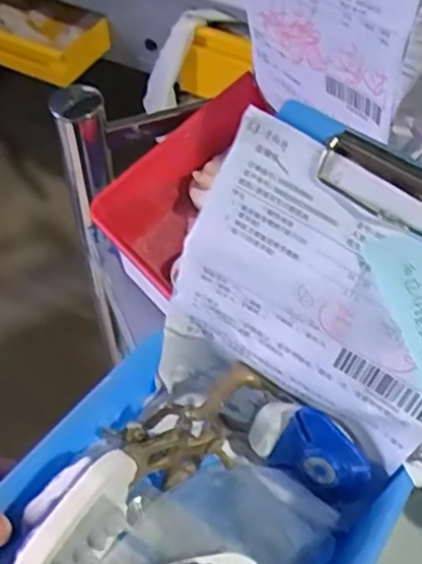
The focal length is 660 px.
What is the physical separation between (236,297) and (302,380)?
0.056 metres

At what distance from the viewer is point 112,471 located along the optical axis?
0.291m

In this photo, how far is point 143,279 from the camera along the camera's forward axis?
0.531 meters

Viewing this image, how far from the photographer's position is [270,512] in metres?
0.356

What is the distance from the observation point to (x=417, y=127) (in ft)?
1.344

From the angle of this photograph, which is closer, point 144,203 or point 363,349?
point 363,349

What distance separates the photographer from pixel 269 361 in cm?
35.2

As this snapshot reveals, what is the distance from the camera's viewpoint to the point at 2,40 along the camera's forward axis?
4.007ft

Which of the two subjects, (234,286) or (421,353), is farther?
(234,286)

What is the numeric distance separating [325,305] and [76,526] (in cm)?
14.2

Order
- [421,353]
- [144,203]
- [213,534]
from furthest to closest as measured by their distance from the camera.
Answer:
1. [144,203]
2. [213,534]
3. [421,353]

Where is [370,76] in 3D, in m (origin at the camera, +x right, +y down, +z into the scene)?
(0.096, -0.123, 0.386)

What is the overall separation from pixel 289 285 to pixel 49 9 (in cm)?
121.8

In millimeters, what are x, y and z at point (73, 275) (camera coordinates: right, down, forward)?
(-378, -19, 1858)

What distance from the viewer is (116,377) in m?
0.351

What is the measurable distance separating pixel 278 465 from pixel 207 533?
53 millimetres

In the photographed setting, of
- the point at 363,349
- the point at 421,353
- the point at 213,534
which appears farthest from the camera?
the point at 213,534

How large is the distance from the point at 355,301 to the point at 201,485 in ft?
0.463

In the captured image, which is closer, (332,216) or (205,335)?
(332,216)

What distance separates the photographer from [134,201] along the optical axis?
52.2 centimetres

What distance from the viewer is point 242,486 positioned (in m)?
0.371

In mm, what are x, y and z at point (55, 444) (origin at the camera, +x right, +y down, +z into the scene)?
(-74, 77, 328)

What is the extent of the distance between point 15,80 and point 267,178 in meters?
1.859
